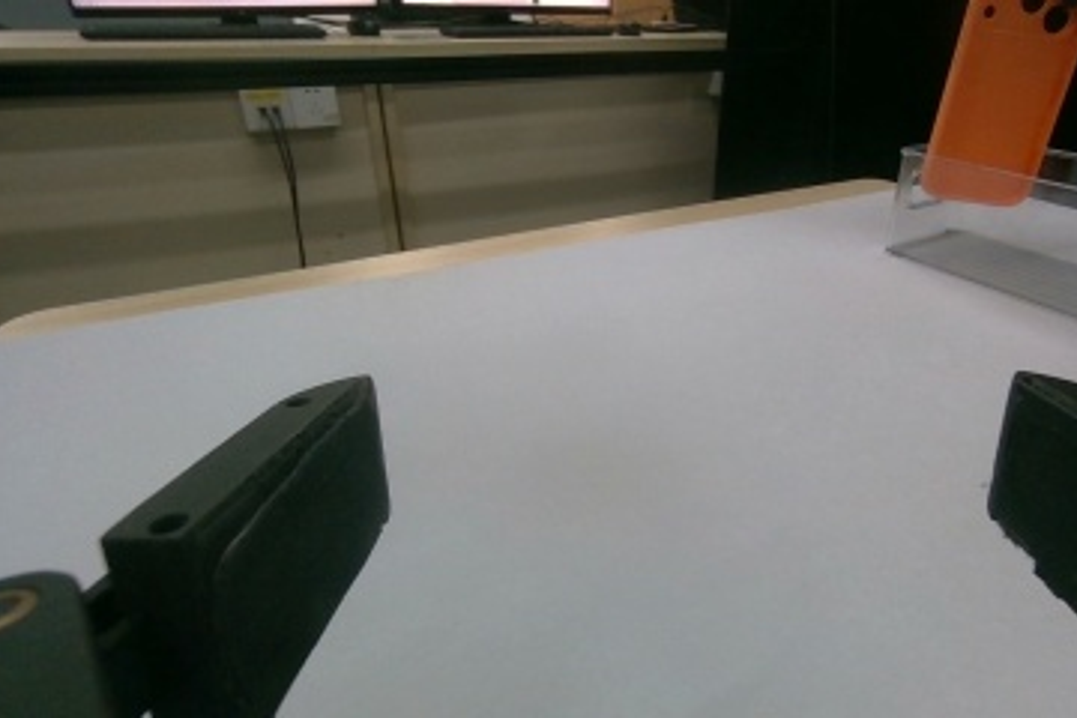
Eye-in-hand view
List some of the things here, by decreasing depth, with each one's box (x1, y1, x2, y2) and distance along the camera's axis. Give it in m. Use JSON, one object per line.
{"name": "black keyboard", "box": [440, 24, 613, 39], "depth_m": 1.571}
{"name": "black keyboard", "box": [81, 21, 326, 42], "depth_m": 1.287}
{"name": "white power outlet", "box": [239, 87, 341, 132], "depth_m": 1.268}

